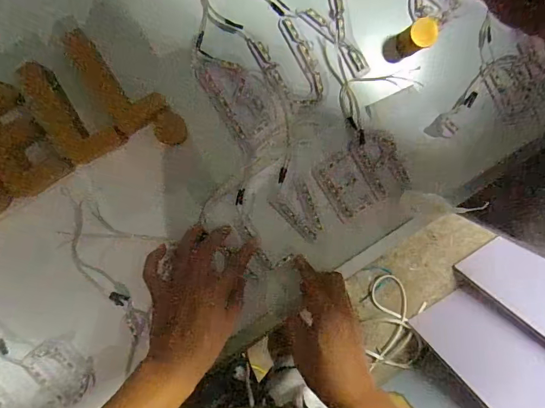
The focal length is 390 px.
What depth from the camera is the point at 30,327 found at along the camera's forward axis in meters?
0.458

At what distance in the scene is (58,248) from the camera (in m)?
0.457

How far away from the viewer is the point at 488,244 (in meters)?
1.295

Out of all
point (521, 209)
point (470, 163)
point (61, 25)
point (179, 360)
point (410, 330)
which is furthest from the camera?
point (410, 330)

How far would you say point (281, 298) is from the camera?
0.494 metres

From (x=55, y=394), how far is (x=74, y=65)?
1.258 ft

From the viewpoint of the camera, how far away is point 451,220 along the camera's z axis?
130.1cm

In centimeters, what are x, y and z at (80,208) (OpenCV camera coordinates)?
(-22.4, 0.5, 45.9)

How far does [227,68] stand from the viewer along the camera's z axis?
1.498 ft

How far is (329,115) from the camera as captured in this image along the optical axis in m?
0.482

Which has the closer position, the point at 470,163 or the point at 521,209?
the point at 470,163

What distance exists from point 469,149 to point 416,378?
3.399 feet

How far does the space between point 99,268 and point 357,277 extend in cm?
98.7

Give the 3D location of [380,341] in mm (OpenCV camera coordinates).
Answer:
(365, 467, 1336)

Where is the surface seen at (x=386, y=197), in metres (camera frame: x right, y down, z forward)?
(0.145, -0.009, 0.502)

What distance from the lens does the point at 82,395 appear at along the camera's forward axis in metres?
0.467

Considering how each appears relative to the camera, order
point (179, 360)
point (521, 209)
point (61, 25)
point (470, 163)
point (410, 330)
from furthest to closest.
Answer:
point (410, 330) > point (521, 209) > point (470, 163) > point (61, 25) > point (179, 360)

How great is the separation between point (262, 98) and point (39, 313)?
1.189 feet

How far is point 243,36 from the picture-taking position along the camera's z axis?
456 millimetres

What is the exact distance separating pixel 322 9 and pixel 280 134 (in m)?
0.155

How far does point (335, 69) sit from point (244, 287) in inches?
11.33

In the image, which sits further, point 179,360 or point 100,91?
point 100,91

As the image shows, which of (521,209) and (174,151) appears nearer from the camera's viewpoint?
(174,151)
